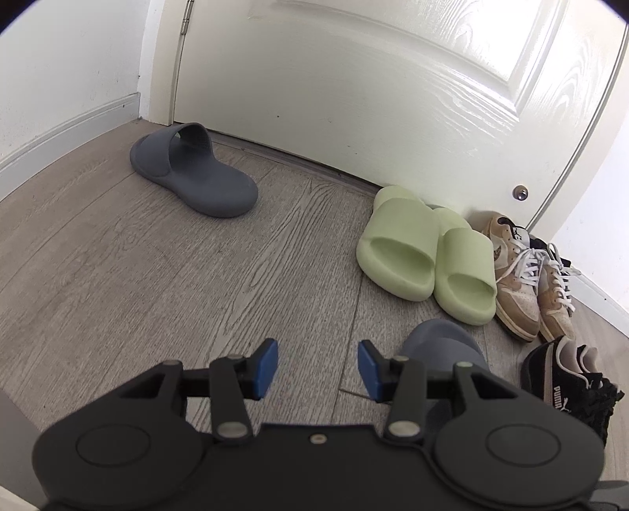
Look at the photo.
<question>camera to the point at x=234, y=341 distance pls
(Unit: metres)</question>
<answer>Its depth is about 0.26 m.</answer>
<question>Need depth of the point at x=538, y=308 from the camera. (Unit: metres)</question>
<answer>Maybe 0.37 m.</answer>
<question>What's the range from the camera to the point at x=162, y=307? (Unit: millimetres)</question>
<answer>I'd say 256 mm.</answer>
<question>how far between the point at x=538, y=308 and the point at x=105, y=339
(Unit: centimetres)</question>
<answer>approx 57 cm</answer>
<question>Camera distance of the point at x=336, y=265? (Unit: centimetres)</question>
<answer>37 cm.</answer>
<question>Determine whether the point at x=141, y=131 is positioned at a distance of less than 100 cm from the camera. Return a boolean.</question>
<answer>True</answer>
